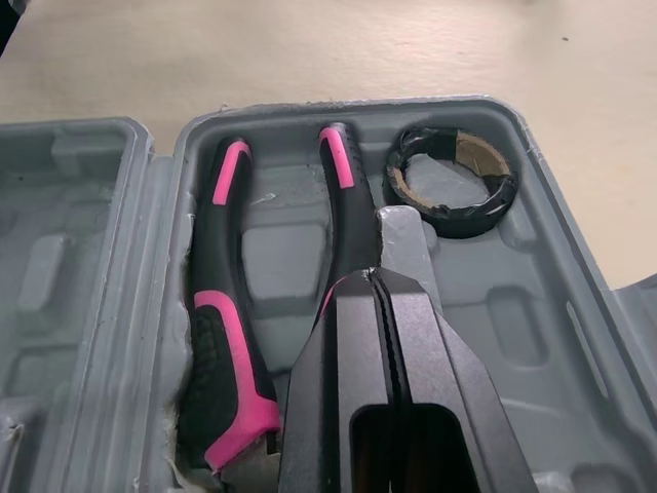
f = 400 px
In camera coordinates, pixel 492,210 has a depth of 4.9 inches.
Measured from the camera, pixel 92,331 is 4.0 inches away.
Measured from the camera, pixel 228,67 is 8.5 inches away.
